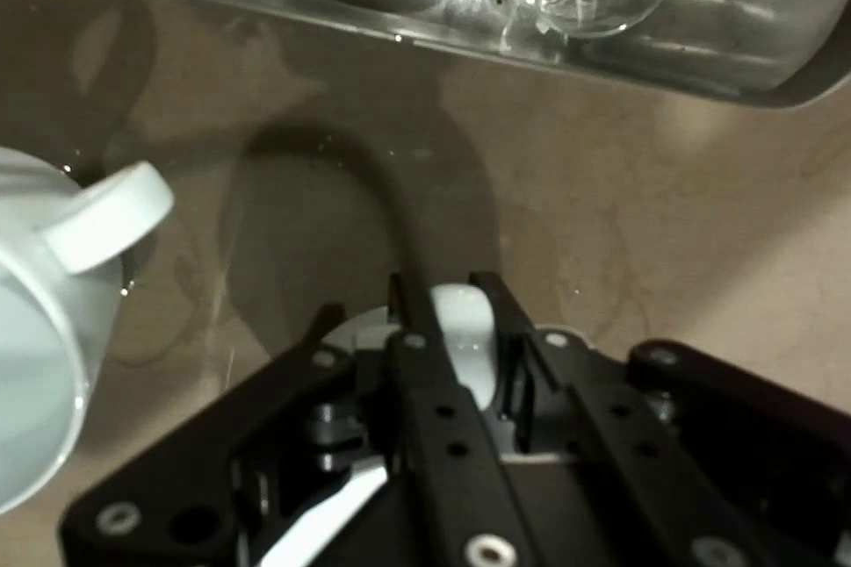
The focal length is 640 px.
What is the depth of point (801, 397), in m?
0.109
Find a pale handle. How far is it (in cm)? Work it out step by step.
Position in the image: (118, 209)
Edges: (56, 256), (161, 176)
Span in pixels = sqrt((161 - 56)**2 + (256 - 176)**2) = 132 px
Actual span ~ 3.0 cm
Depth = focal length * actual span / span in pixels = 640 * 3.0 / 132 = 14.5 cm
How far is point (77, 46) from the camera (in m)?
0.188
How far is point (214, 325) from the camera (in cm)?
22.5
